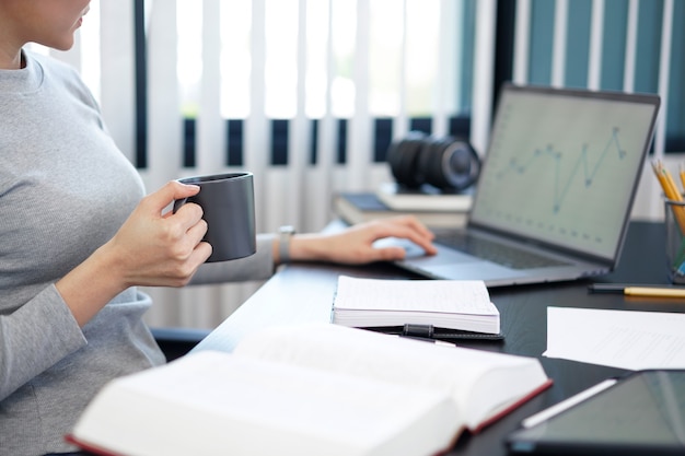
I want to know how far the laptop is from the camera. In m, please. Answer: 1.68 m
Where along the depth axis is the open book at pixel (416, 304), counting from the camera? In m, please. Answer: 1.33 m
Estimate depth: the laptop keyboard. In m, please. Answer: 1.66 m
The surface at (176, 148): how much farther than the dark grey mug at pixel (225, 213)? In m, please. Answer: 0.81 m
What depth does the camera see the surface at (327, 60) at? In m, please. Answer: 2.15 m
